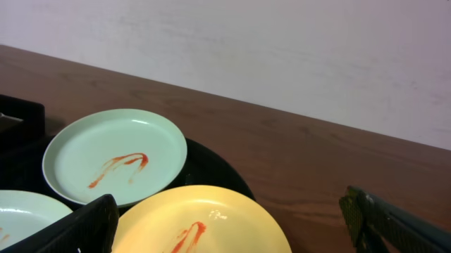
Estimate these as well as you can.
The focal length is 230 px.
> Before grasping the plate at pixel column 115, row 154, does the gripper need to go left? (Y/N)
Y
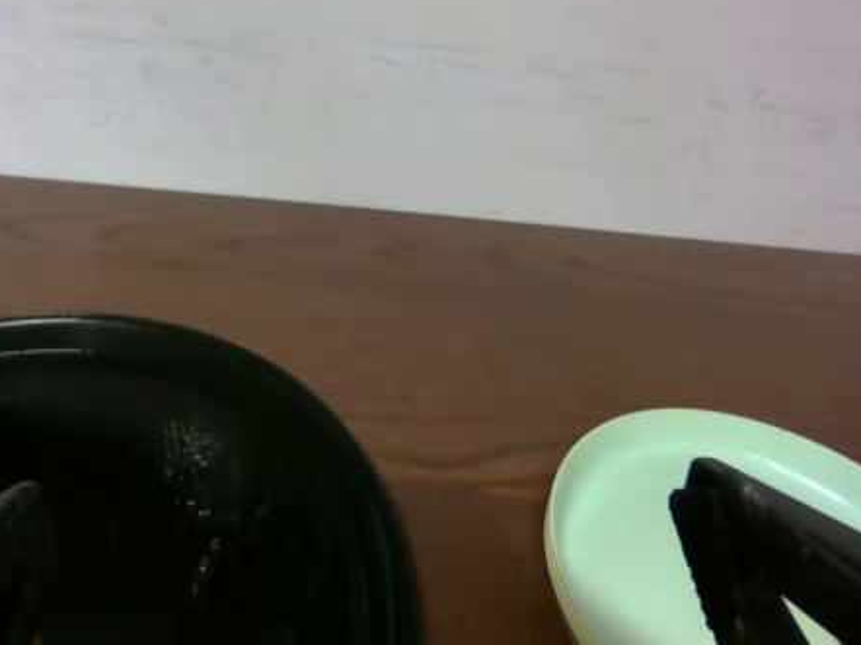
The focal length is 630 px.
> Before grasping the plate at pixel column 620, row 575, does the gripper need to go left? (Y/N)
N
